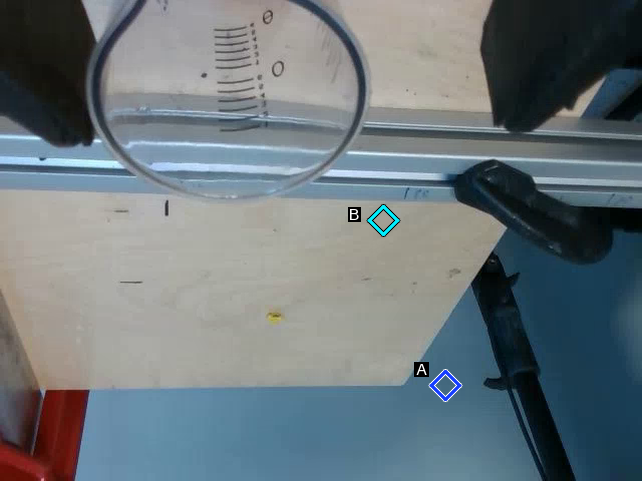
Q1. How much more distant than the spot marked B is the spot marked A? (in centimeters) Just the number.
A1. 72.0

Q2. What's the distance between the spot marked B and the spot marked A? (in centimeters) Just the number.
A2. 79.5

